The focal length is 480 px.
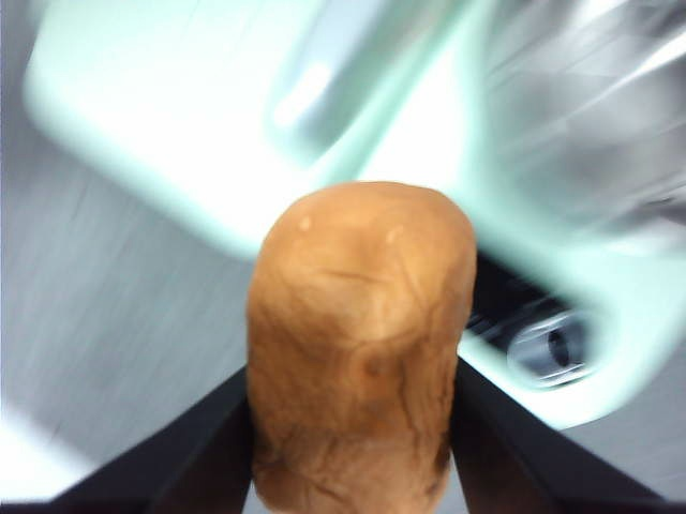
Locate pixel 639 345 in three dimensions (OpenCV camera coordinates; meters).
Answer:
(0.145, 0.045, 0.244)

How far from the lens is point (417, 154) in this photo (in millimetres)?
248

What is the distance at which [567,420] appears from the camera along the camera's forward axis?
0.25 metres

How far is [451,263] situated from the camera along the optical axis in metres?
0.09

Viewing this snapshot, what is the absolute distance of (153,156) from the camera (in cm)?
23.2

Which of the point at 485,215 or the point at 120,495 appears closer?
the point at 120,495

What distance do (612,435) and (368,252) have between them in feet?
0.95

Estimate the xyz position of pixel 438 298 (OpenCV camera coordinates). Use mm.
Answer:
(16, 8, 88)

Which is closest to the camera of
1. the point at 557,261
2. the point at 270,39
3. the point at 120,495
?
the point at 120,495

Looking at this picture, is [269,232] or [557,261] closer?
[269,232]

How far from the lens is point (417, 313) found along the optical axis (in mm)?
86

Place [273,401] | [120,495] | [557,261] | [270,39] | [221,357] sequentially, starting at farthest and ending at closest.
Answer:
1. [221,357]
2. [557,261]
3. [270,39]
4. [273,401]
5. [120,495]

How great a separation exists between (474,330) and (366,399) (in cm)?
17.2

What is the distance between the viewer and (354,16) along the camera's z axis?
20.8cm

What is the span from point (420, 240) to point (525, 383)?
0.19 meters

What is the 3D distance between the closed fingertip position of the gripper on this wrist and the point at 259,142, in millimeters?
136

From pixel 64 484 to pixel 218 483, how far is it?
333mm

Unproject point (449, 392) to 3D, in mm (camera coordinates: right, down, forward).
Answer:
(20, 28, 98)

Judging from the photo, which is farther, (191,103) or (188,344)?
(188,344)

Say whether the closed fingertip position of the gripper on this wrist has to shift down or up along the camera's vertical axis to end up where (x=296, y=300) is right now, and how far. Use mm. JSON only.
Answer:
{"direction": "up", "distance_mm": 21}

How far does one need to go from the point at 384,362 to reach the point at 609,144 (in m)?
0.20

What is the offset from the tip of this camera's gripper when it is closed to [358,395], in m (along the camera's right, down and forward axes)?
(0.000, -0.004, -0.034)

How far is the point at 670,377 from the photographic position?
0.30m

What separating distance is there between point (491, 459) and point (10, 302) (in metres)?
0.36

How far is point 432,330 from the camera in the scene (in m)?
0.09

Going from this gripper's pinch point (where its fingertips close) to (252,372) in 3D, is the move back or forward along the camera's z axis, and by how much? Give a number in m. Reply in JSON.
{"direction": "back", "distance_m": 0.023}

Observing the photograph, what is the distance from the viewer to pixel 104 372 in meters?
0.33
